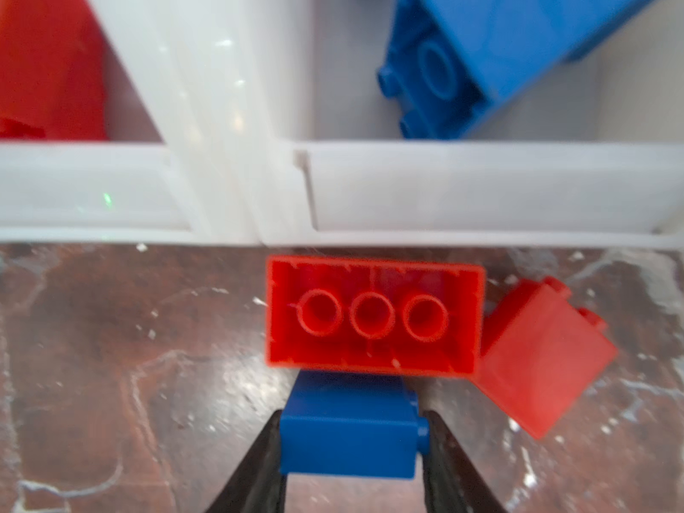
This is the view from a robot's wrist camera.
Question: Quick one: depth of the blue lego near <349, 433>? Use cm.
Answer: ~8.3 cm

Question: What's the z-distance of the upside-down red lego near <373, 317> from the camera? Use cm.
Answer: ~9.0 cm

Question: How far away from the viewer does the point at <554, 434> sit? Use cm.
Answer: ~10.7 cm

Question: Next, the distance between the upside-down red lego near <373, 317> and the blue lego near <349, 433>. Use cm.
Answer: ~3.1 cm

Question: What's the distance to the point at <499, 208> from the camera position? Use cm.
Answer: ~6.8 cm

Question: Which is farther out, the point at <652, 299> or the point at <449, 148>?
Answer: the point at <652, 299>

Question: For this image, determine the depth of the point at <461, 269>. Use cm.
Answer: ~8.3 cm

